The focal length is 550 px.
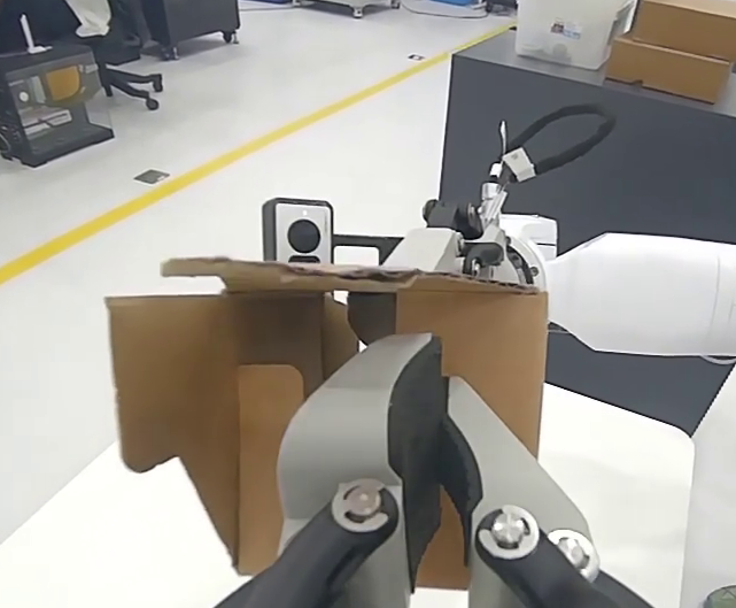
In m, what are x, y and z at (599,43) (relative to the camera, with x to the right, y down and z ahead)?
(0.440, -0.497, 1.063)

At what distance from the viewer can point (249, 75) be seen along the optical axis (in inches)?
161.81

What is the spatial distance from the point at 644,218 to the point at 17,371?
1.713 meters

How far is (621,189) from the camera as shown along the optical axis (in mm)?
1044

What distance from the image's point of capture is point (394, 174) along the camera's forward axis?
287.0cm

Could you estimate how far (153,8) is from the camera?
3.966 m

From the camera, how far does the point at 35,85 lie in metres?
2.747

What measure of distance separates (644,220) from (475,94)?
1.348 ft

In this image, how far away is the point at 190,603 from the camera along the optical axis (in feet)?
1.514

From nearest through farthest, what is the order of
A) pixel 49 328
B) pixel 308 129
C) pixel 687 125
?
pixel 687 125 < pixel 49 328 < pixel 308 129

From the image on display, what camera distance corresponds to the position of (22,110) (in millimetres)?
2696

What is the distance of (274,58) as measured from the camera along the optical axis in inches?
176.15

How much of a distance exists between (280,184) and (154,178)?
1.866 ft

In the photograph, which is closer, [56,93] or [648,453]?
[648,453]

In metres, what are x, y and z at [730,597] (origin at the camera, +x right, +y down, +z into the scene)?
(0.795, 0.636, 1.030)

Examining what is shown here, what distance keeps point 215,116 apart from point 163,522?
10.518ft

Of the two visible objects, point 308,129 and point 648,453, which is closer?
point 648,453

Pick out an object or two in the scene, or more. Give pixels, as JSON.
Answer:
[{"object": "carton", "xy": [179, 372]}]
